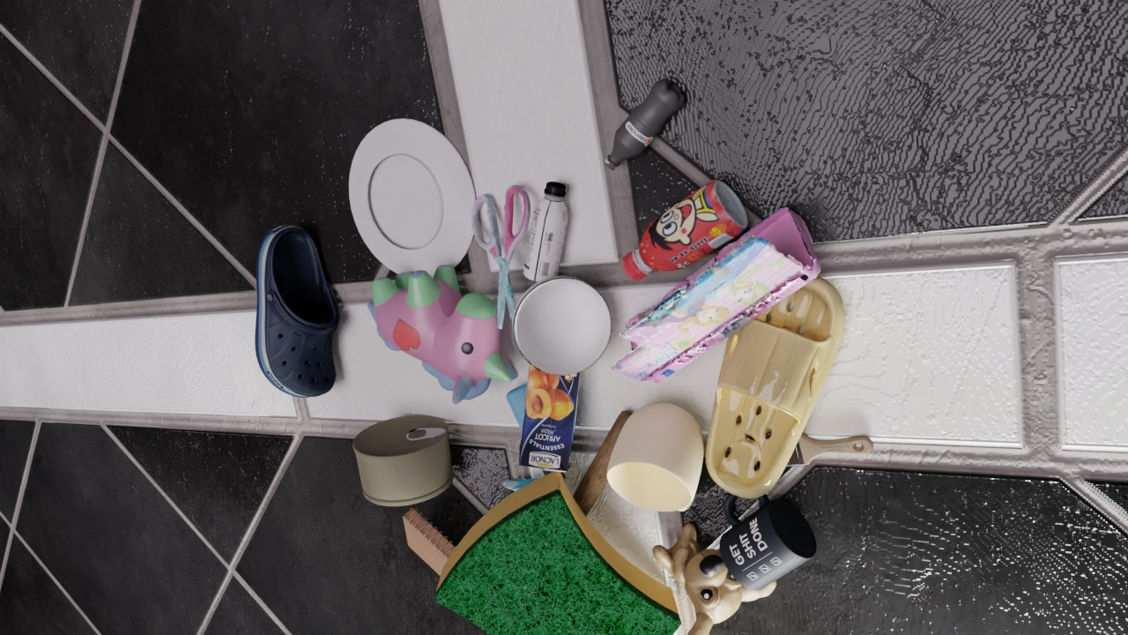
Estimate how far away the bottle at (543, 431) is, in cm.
102.5
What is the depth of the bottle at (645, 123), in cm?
84.9
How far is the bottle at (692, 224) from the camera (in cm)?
84.9
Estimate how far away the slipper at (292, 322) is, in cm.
113.6
